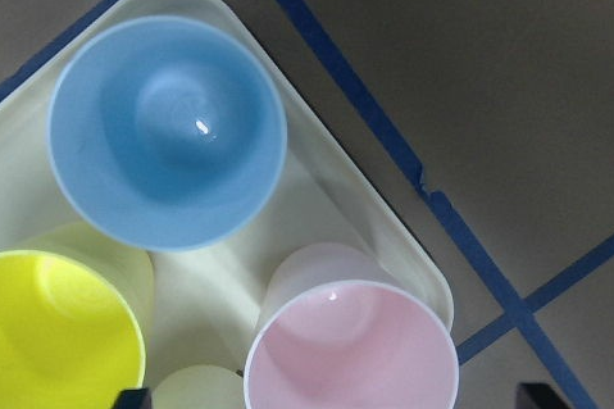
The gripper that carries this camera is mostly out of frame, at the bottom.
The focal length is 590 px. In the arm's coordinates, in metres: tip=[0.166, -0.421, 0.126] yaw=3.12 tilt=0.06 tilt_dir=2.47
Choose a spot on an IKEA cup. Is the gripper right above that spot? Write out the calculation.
IKEA cup: at (350, 372)
Where the gripper would land: (298, 264)
Offset right in the picture ~ 0.022 m
Offset up in the picture ~ -0.047 m
Picture right, in the arm's axes = (cos(yaw), sin(yaw)) = (cos(3.12), sin(3.12)) = (-1.000, 0.022)
Picture up, in the arm's axes = (-sin(yaw), cos(yaw)) = (-0.022, -1.000)
Move = offset right * picture right + offset up * picture up = 0.022 * (-1.000, 0.022) + (-0.047) * (-0.022, -1.000) = (-0.021, 0.047) m
Target = tip + move = (0.166, -0.421) + (-0.021, 0.047) = (0.145, -0.374) m
Length of the move = sqrt((-0.021)**2 + 0.047**2) = 0.051 m
Lined up (within 0.02 m)? 0.051 >= 0.02, so no
